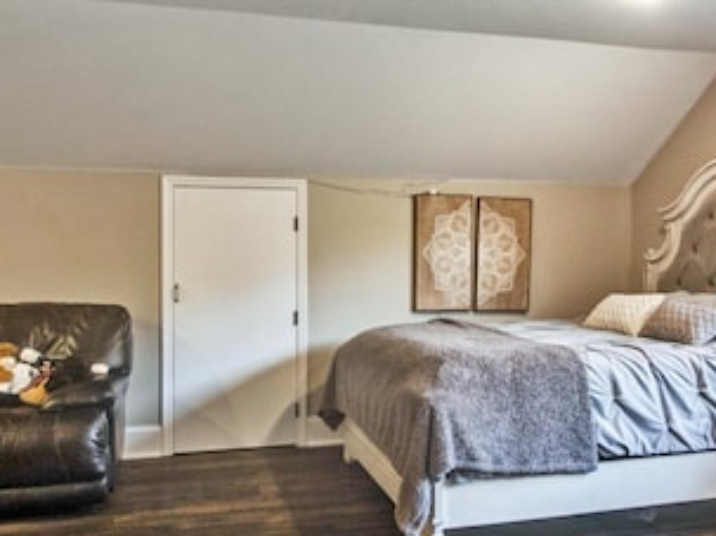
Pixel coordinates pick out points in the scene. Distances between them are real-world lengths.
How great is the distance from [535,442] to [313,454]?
1997 mm

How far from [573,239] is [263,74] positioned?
2.59 meters

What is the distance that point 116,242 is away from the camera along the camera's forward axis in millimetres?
4390

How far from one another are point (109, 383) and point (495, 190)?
2.84 m

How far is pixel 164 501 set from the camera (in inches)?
136

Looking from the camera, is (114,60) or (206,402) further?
(206,402)

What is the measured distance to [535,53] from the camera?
3868 millimetres

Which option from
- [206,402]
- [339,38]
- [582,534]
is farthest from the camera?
[206,402]

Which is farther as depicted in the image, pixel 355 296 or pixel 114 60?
pixel 355 296

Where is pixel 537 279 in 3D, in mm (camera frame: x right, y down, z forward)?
(1332, 90, 4956)

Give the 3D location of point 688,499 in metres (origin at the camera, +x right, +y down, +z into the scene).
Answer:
(1.46, 1.02, 2.90)

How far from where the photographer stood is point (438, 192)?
15.6 ft

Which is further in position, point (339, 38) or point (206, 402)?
point (206, 402)

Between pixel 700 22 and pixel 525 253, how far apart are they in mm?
1931

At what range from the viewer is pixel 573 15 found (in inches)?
134

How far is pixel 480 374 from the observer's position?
2.68 m

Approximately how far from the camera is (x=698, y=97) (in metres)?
4.32

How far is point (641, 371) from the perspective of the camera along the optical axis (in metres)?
2.82

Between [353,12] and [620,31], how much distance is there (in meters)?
1.45

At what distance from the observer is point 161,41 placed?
359cm

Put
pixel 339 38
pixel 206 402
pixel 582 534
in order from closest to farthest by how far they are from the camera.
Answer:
pixel 582 534
pixel 339 38
pixel 206 402

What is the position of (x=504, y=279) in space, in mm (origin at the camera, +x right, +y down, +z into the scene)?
(1065, 88, 4862)

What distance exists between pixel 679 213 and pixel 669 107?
724 mm
